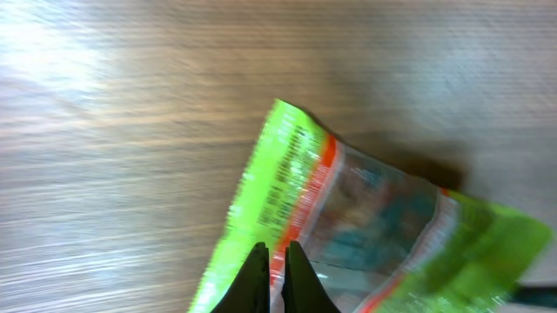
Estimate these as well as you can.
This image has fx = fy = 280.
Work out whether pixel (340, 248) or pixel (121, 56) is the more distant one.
pixel (340, 248)

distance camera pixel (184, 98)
approx. 5.0 inches

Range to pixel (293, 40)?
approx. 5.0 inches

